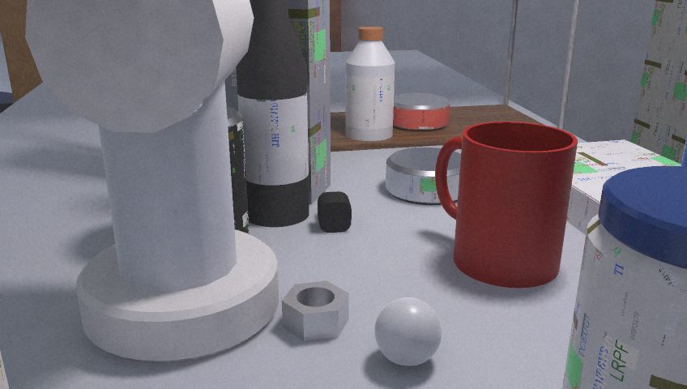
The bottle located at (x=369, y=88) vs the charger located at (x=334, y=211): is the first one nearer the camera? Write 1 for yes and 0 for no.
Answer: 0
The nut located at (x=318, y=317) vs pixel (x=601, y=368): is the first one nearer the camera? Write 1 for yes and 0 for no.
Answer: 0
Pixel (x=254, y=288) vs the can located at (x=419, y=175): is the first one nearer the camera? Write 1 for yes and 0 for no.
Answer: 1
